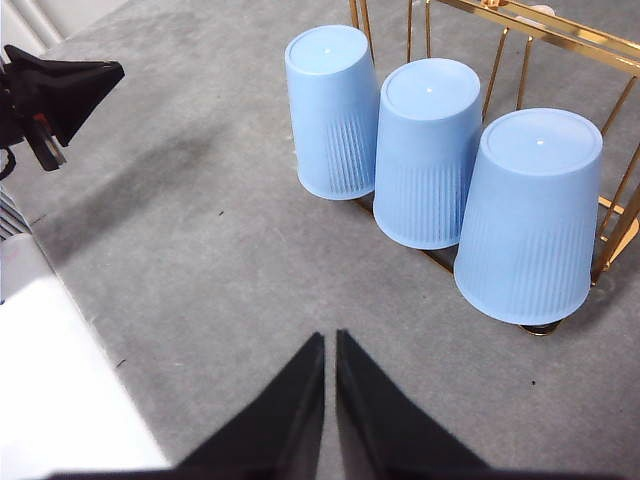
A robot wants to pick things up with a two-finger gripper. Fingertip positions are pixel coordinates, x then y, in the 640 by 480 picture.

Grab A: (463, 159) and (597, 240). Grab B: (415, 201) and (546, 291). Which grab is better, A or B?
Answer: A

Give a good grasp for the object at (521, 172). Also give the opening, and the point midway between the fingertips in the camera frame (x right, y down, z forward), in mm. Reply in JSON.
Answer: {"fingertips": [[453, 216], [620, 196]], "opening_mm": 82, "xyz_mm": [108, -17, 237]}

